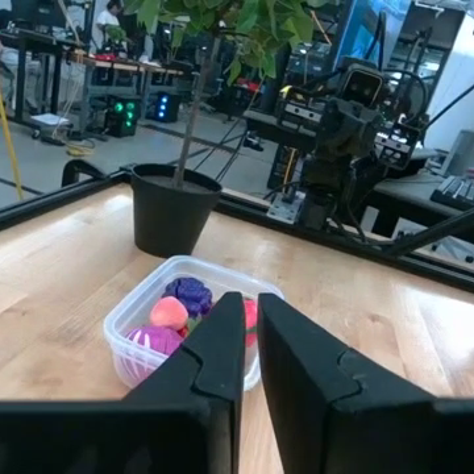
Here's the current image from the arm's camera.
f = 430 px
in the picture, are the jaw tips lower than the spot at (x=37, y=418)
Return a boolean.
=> false
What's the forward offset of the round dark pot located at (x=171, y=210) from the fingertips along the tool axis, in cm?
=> 41.0
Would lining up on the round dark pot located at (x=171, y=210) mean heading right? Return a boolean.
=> false
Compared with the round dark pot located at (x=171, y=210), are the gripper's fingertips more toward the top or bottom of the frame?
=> bottom
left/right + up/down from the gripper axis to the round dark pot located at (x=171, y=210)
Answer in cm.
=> 6.4 to the left, 8.8 down
